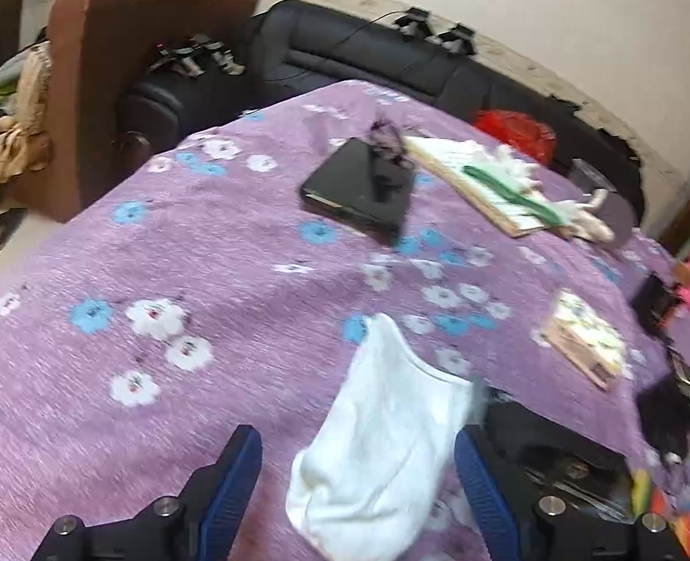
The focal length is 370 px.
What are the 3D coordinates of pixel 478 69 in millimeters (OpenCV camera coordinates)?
(520, -879, 1267)

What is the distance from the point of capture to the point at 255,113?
0.36 meters

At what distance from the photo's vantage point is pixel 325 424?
136 millimetres

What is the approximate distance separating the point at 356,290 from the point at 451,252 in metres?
0.10

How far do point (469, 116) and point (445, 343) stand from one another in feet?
4.25

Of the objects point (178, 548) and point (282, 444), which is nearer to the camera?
point (178, 548)

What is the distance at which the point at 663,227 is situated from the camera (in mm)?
1458

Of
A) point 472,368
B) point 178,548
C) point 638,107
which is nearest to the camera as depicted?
point 178,548

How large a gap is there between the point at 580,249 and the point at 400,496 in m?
0.42

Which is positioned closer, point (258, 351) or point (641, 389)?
point (258, 351)

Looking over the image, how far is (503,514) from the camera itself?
0.07 meters

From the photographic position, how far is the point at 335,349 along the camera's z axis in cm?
18.0

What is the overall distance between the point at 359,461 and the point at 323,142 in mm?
302

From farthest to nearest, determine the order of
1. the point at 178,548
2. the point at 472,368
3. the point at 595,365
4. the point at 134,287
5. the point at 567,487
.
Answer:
the point at 595,365, the point at 472,368, the point at 134,287, the point at 567,487, the point at 178,548

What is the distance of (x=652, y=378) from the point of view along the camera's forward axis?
0.866 feet

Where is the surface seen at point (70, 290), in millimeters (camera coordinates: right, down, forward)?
(-138, -1, 151)

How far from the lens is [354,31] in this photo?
123.8cm

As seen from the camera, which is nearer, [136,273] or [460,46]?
[136,273]

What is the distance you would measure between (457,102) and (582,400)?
1.32 meters

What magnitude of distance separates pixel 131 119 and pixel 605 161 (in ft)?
5.96

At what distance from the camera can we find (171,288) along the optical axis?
172 millimetres

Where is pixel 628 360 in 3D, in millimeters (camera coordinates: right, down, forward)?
(262, 64, 265)

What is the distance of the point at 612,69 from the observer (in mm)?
1159
